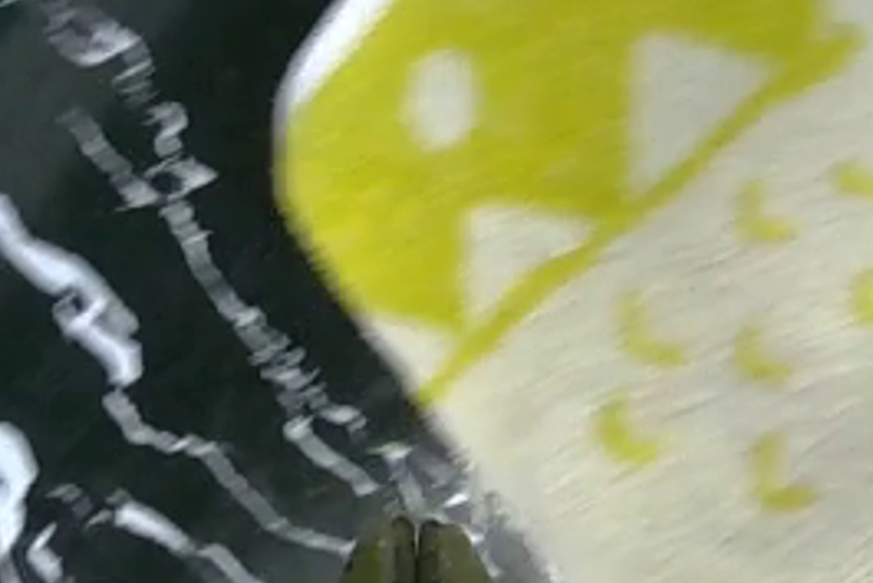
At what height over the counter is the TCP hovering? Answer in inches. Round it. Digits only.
4
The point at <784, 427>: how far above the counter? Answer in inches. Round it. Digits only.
2
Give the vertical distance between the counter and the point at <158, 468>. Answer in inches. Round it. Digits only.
0
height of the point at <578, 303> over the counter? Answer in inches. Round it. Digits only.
2
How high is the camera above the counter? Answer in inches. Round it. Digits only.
9
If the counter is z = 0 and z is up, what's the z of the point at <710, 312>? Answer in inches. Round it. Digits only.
2
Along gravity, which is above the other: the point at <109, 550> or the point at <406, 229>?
point at <406, 229>
